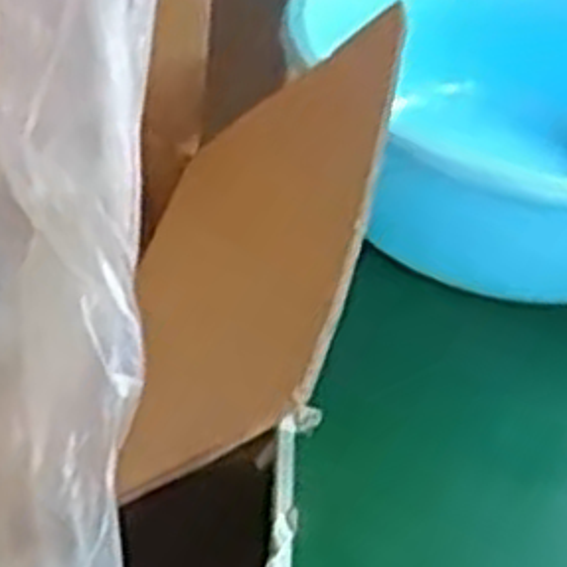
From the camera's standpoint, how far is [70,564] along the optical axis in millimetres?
593

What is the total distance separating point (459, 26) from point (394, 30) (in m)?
0.296

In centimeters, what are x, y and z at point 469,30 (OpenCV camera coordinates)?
(16.2, -22.1, 115.7)

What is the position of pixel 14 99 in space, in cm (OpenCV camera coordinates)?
(-13.8, -9.4, 66.6)

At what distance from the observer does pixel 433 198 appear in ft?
2.954

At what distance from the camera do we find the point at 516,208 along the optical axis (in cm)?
87.5

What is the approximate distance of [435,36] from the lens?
1170 mm

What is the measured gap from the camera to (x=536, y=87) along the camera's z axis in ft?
3.717

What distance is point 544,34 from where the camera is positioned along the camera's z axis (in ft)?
3.697

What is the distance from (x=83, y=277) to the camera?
0.622m

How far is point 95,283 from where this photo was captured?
62.0 cm

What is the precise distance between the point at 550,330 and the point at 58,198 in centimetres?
43.8

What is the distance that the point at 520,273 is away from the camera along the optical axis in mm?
927

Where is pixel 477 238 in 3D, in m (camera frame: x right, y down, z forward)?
(0.132, -0.031, 0.913)

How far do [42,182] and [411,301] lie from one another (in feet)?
1.279
